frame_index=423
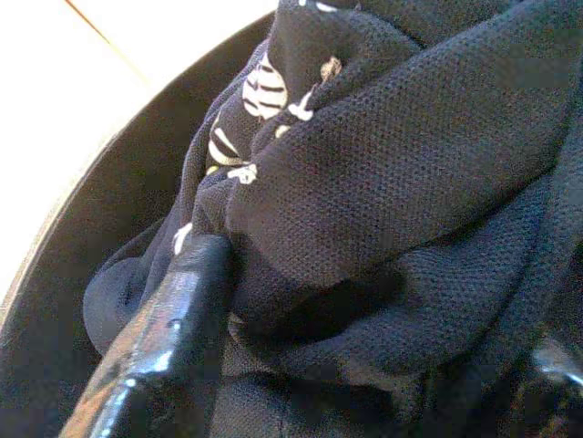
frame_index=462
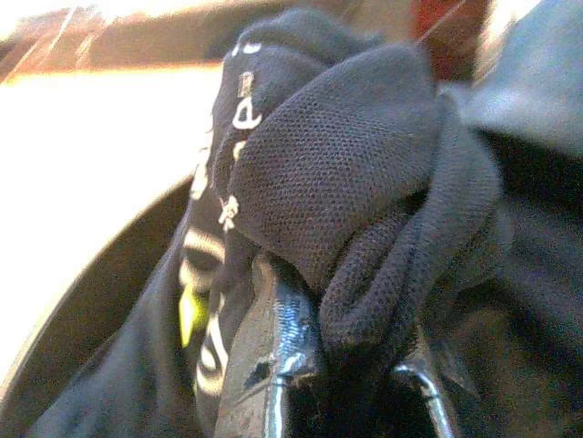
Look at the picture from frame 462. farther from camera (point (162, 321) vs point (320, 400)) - point (162, 321)
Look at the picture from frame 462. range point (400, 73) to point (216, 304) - 8.4cm
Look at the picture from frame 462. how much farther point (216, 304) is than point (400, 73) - 3.4cm
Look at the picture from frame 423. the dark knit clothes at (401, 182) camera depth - 6.3cm
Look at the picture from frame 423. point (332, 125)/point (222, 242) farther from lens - point (222, 242)
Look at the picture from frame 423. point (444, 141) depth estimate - 6.1cm
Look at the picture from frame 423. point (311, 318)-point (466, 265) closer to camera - point (466, 265)
